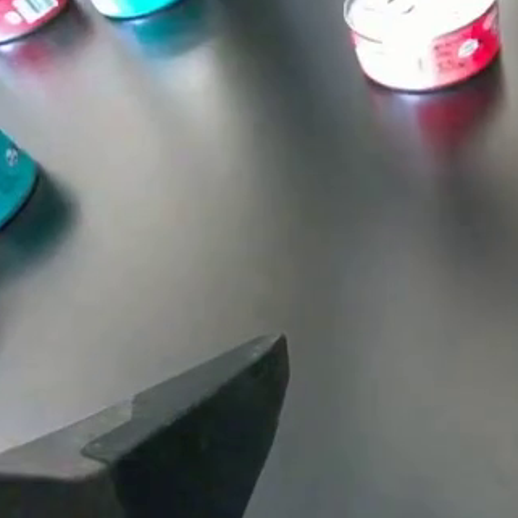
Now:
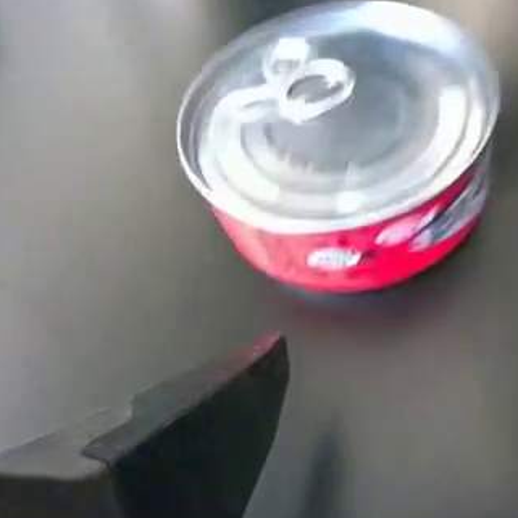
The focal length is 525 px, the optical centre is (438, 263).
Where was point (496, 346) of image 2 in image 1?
[510, 472]
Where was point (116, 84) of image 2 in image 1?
[180, 251]
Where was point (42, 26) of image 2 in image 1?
[115, 201]
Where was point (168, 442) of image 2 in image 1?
on the gripper
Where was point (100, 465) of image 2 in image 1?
on the gripper
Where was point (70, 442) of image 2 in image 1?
on the gripper
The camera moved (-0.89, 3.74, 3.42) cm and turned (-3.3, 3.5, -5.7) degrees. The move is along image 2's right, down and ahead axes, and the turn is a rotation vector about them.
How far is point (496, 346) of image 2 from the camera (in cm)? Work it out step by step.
Same point in image 1: (510, 472)
Lens distortion: small
Without the rotation = (510, 472) rotated by (3.3, -3.5, 5.7) degrees = (457, 441)
Parallax in y = 441 - 346 = 95 px
Pixels from centre = 441 - 263 = 178 px
Depth = (focal length × move down - pixels from centre × move ahead) / parallax = (525 × 3.74 - 178 × 3.42) / 95 = (1963.5 - 608.76) / 95 = 1354.74 / 95 = 14.3 cm
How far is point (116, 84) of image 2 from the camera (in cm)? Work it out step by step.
Same point in image 1: (180, 251)
Lens distortion: small
Without the rotation = (180, 251) rotated by (3.3, -3.5, 5.7) degrees = (142, 192)
Parallax in y = 192 - 84 = 108 px
Pixels from centre = 192 - 263 = -71 px
Depth = (focal length × move down - pixels from centre × move ahead) / parallax = (525 × 3.74 - (-71) × 3.42) / 108 = (1963.5 - (-242.82)) / 108 = 2206.32 / 108 = 20.4 cm
